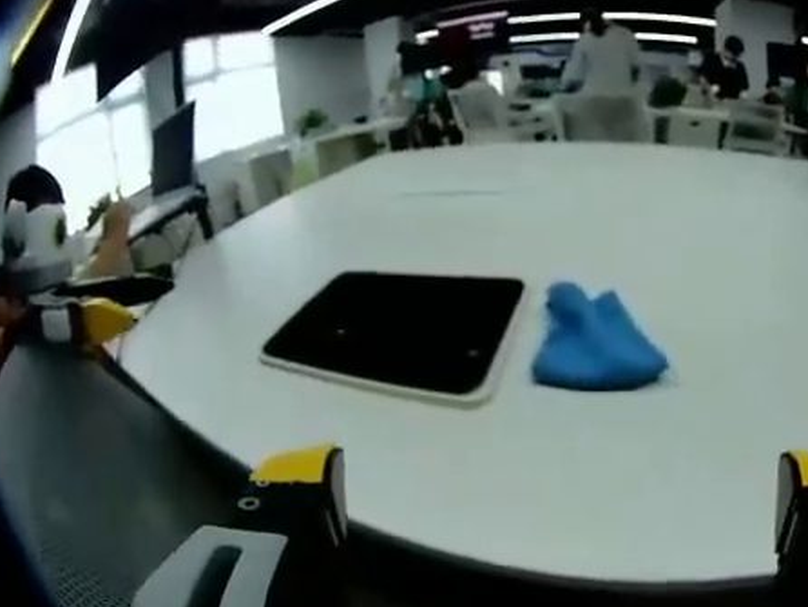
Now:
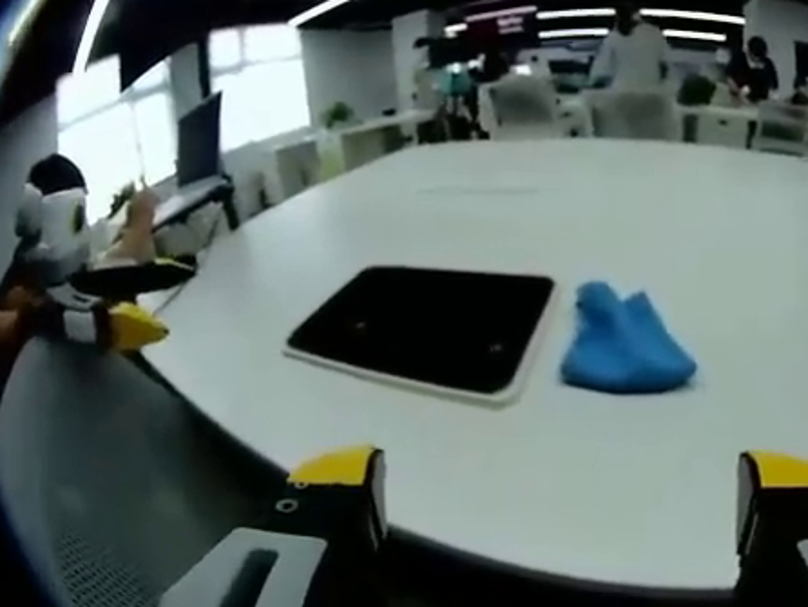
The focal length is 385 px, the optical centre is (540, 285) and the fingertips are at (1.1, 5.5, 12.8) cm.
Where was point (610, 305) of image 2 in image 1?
[579, 304]
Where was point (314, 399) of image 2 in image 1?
[290, 405]
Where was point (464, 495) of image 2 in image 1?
[437, 494]
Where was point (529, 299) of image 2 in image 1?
[500, 301]
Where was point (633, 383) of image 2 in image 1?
[605, 380]
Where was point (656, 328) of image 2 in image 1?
[627, 326]
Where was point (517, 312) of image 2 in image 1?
[488, 314]
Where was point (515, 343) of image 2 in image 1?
[487, 345]
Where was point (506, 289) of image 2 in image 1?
[476, 291]
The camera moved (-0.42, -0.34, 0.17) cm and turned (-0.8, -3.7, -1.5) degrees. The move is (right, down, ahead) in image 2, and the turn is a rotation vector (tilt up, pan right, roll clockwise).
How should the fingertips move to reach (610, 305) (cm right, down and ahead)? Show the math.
In image 1: (579, 304)
Lens distortion: small
Without the rotation = (579, 304) rotated by (0.8, 3.7, 1.5) degrees = (604, 300)
Disparity in x = 604 - 610 = -6 px, too small to triangulate
Estimated depth ≈ 28.0 cm
Right of the camera = (x - centre x) × depth / focal length = (610 - 540) × 28.0 / 385 = 5.1 cm
Down from the camera = (y - centre y) × depth / focal length = (305 - 285) × 28.0 / 385 = 1.5 cm
From the fingertips = (right, down, depth) - fingertips = (5.1, 1.5, 28.0) - (1.1, 5.5, 12.8) = (4.0, -4.0, 15.2) cm
Between the fingers? no
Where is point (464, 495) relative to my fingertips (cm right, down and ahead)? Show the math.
In image 1: (437, 494)
Lens distortion: too large to triangulate
Estimated depth ≈ 18.0 cm
Right of the camera ≈ -4.0 cm
Down from the camera ≈ 11.2 cm
From the fingertips = (right, down, depth) - fingertips = (-4.0, 11.2, 18.0) - (1.1, 5.5, 12.8) = (-5.1, 5.7, 5.2) cm
Between the fingers? no
